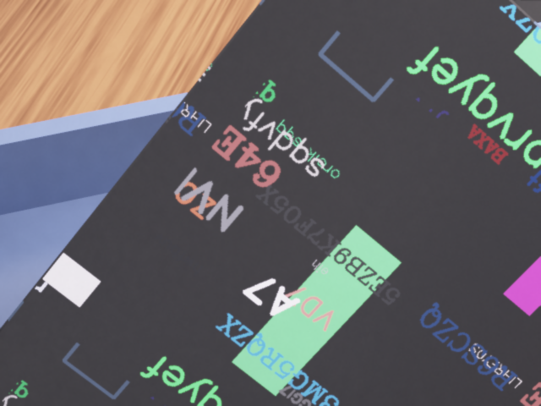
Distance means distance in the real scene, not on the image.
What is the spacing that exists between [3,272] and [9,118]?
129mm

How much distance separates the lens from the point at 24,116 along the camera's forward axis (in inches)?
20.36

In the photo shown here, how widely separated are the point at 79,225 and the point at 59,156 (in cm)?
5.5

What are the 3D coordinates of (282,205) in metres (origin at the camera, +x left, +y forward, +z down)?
(-0.004, 0.218, 0.001)

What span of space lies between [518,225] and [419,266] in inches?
1.29

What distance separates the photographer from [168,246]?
0.731ft

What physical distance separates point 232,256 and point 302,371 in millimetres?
46

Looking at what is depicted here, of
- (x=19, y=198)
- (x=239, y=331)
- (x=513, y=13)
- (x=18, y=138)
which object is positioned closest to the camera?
(x=513, y=13)

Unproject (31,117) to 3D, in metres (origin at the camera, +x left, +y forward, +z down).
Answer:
(0.177, 0.516, -0.063)

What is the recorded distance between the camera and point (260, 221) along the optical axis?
219 millimetres

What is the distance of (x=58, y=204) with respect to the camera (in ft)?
1.553

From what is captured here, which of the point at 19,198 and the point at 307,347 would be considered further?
the point at 19,198

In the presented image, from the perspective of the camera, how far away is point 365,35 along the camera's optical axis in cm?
20.4

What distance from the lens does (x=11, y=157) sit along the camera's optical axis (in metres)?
0.423

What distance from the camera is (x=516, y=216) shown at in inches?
8.49

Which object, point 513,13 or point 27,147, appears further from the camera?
point 27,147

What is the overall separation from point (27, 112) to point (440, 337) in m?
0.392

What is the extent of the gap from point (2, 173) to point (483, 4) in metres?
0.328

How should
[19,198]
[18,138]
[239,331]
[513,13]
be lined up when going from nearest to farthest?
[513,13] → [239,331] → [18,138] → [19,198]

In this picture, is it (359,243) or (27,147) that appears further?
(27,147)

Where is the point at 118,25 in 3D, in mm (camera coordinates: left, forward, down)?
(122, 562, -143)

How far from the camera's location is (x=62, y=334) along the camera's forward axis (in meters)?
0.232

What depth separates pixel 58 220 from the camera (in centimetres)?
46.7
